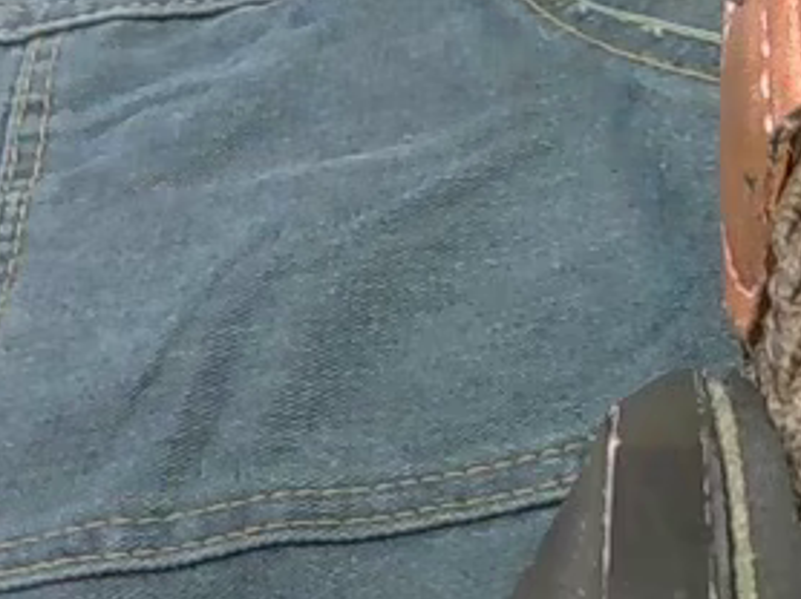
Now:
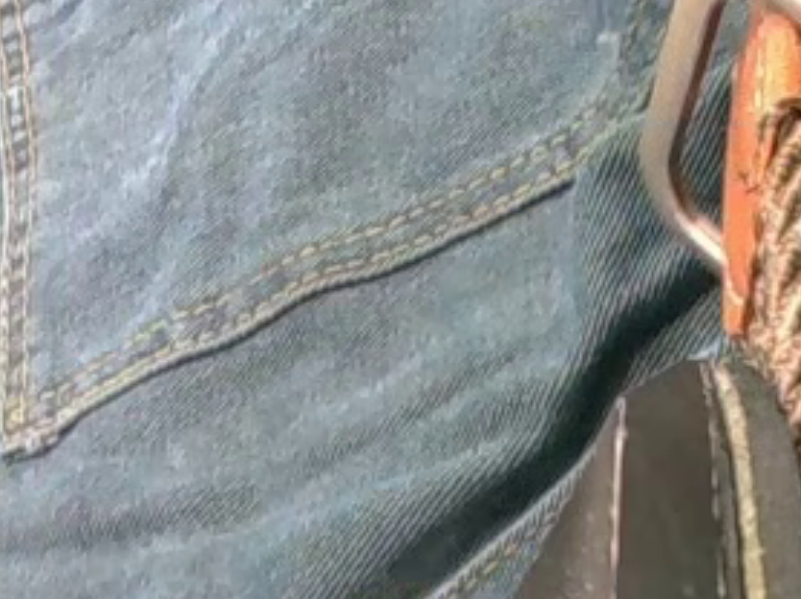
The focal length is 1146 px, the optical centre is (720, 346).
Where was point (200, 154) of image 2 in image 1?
[197, 347]
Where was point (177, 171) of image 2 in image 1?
[167, 358]
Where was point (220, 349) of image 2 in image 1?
[154, 572]
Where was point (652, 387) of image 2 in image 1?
on the gripper
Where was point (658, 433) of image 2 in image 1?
on the gripper
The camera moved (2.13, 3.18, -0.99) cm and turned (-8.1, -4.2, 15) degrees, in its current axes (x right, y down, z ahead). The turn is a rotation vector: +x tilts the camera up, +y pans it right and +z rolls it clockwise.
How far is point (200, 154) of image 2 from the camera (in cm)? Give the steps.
Same point in image 1: (197, 347)
Lens distortion: small
With the camera's turn undone = (197, 347) rotated by (8.1, 4.2, -15) degrees = (290, 310)
Shift in y = 310 - 154 = 156 px
Pixels from centre = 310 - 346 = -36 px
Depth = (focal length × move down - pixels from centre × move ahead) / shift = (1146 × 3.18 - (-36) × (-0.99)) / 156 = (3644.28 - 35.64) / 156 = 3608.64 / 156 = 23.1 cm
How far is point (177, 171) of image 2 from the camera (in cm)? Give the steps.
Same point in image 1: (167, 358)
Lens distortion: small
With the camera's turn undone = (167, 358) rotated by (8.1, 4.2, -15) degrees = (267, 327)
Shift in y = 327 - 171 = 156 px
Pixels from centre = 327 - 346 = -19 px
Depth = (focal length × move down - pixels from centre × move ahead) / shift = (1146 × 3.18 - (-19) × (-0.99)) / 156 = (3644.28 - 18.81) / 156 = 3625.47 / 156 = 23.2 cm
